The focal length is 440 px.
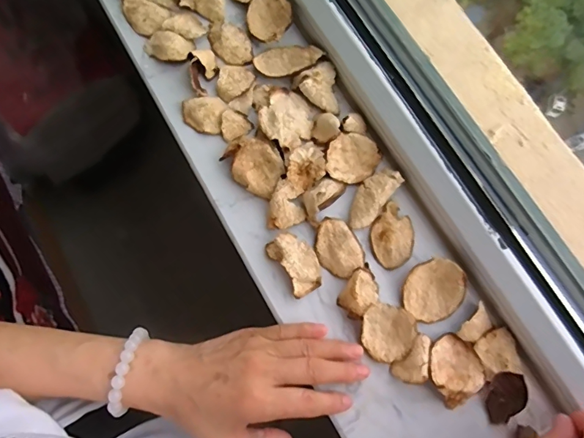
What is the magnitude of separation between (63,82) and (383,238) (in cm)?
83.1

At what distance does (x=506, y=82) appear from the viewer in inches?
17.75

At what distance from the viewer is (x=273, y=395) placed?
0.312 m

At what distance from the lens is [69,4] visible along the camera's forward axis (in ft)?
3.176

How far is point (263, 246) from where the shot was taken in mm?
373

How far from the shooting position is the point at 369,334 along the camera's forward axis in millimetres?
353

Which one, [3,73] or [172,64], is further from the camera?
[3,73]

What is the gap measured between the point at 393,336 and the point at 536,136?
24.5 centimetres

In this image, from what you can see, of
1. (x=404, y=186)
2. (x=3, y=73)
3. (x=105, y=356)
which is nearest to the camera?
(x=105, y=356)

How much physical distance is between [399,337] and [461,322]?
1.96 inches

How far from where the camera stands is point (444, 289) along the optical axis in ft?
1.189

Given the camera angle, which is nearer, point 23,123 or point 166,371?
point 166,371

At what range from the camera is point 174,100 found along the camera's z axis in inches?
15.93

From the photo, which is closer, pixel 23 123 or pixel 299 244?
pixel 299 244

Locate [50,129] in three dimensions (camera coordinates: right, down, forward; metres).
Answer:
(-0.536, -0.197, 0.942)

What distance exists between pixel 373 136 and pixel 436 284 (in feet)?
0.452

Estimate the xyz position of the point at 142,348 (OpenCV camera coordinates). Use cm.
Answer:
(-11.9, 10.2, 34.1)

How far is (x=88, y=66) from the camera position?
90.8 centimetres

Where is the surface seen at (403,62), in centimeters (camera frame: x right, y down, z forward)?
(9.2, -13.1, 37.2)

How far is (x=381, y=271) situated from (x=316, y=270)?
54 mm

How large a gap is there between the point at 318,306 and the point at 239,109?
189 millimetres

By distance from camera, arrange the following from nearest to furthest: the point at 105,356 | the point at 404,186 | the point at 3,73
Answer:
the point at 105,356 < the point at 404,186 < the point at 3,73

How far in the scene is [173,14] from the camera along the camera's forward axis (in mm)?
420
